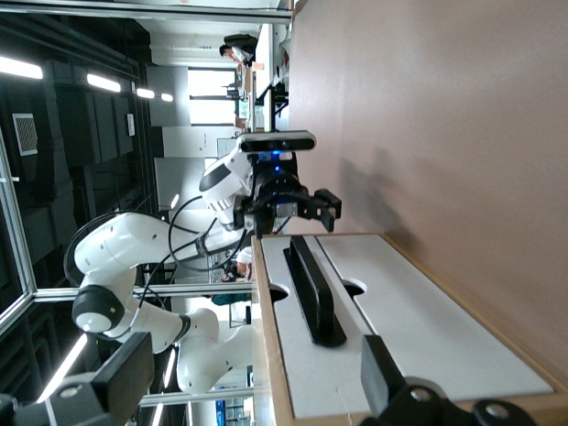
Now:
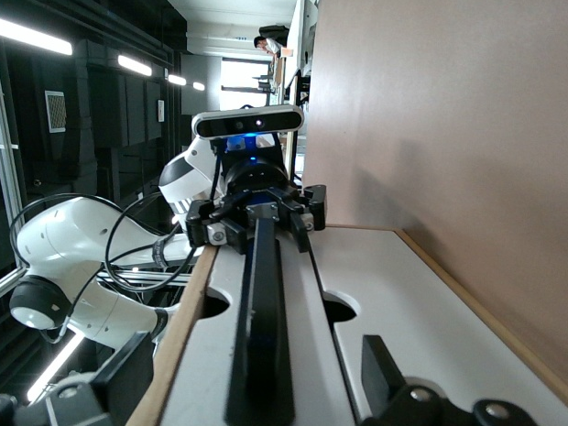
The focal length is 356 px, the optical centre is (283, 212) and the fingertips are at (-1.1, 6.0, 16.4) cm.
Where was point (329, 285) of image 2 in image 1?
[344, 274]
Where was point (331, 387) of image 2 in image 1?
[360, 327]
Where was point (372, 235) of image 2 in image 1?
[364, 239]
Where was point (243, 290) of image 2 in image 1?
[294, 282]
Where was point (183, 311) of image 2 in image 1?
[263, 297]
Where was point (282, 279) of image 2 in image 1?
[319, 268]
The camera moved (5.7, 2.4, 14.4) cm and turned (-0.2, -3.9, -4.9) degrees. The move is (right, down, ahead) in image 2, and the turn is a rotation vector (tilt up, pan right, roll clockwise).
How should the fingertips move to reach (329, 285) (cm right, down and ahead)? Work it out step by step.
Match in image 1: (344, 274)
Lens distortion: small
With the camera's turn undone = (344, 274) rotated by (0.2, 3.9, 4.9) degrees = (364, 280)
Shift in x = 364 - 329 = 35 px
Pixels from centre = 364 - 283 = 81 px
Depth = (focal length × move right - pixels from centre × move ahead) / shift = (356 × 5.7 - 81 × 14.4) / 35 = (2029.2 - 1166.4) / 35 = 862.8 / 35 = 24.7 cm
Right of the camera = (x - centre x) × depth / focal length = (329 - 283) × 24.7 / 356 = 3.2 cm
Down from the camera = (y - centre y) × depth / focal length = (285 - 212) × 24.7 / 356 = 5.1 cm
From the fingertips = (right, down, depth) - fingertips = (3.2, 5.1, 24.7) - (-1.1, 6.0, 16.4) = (4.3, -0.9, 8.3) cm
Between the fingers? no
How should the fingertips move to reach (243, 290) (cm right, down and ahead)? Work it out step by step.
Match in image 1: (294, 282)
Lens distortion: small
With the camera's turn undone = (294, 282) rotated by (0.2, 3.9, 4.9) degrees = (312, 283)
Shift in x = 312 - 243 = 69 px
Pixels from centre = 312 - 283 = 29 px
Depth = (focal length × move right - pixels from centre × move ahead) / shift = (356 × 5.7 - 29 × 14.4) / 69 = (2029.2 - 417.6) / 69 = 1611.6 / 69 = 23.4 cm
Right of the camera = (x - centre x) × depth / focal length = (243 - 283) × 23.4 / 356 = -2.6 cm
Down from the camera = (y - centre y) × depth / focal length = (290 - 212) × 23.4 / 356 = 5.1 cm
From the fingertips = (right, down, depth) - fingertips = (-2.6, 5.1, 23.4) - (-1.1, 6.0, 16.4) = (-1.5, -0.9, 7.0) cm
Between the fingers? no
